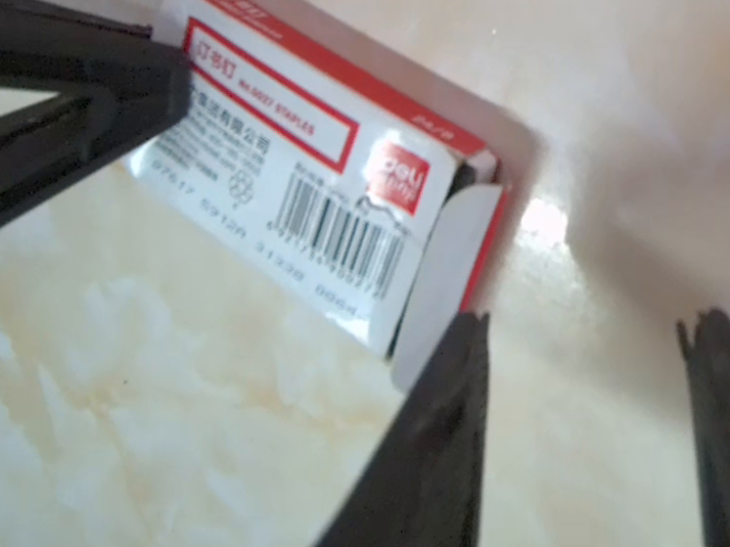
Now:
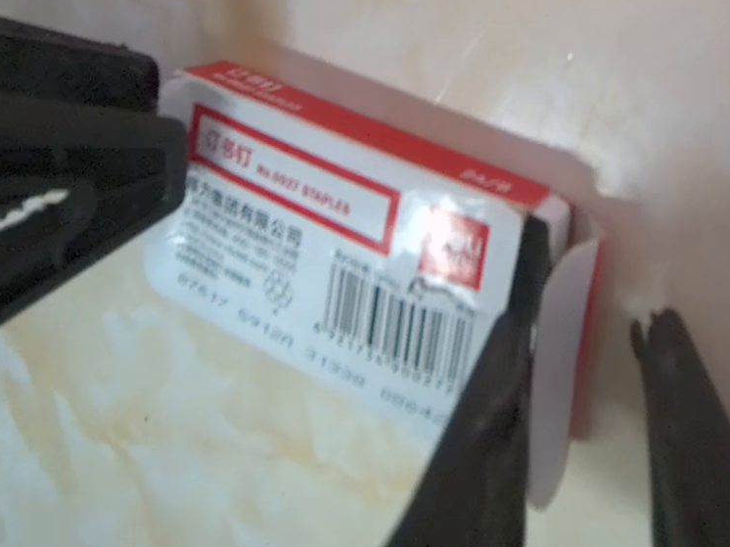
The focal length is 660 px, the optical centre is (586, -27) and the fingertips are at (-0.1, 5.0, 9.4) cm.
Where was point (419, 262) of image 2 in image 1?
[367, 184]
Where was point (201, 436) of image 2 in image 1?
[176, 393]
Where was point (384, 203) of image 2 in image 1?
[344, 130]
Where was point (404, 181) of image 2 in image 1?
[363, 115]
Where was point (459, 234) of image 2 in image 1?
[404, 166]
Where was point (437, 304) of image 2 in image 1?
[379, 221]
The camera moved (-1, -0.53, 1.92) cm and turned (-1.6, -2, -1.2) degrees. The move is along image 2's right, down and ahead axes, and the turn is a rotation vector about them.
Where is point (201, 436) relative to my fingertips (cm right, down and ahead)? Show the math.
In image 1: (176, 393)
Lens distortion: small
Without the rotation = (176, 393) rotated by (1.6, 2, 1.2) degrees = (206, 351)
Parallax in y = 351 - 436 = -85 px
Pixels from centre = 351 - (-27) = 378 px
Depth = (focal length · move down - pixels from centre · move ahead) / parallax = (660 · (-0.53) - 378 · 1.92) / (-85) = (-349.8 - 725.76) / (-85) = -1075.56 / (-85) = 12.7 cm
Right of the camera ≈ -7.4 cm
Down from the camera ≈ 8.4 cm
From the fingertips = (right, down, depth) - fingertips = (-7.4, 8.4, 12.7) - (-0.1, 5.0, 9.4) = (-7.3, 3.4, 3.3) cm
Would closing now pinch that exact spot? no
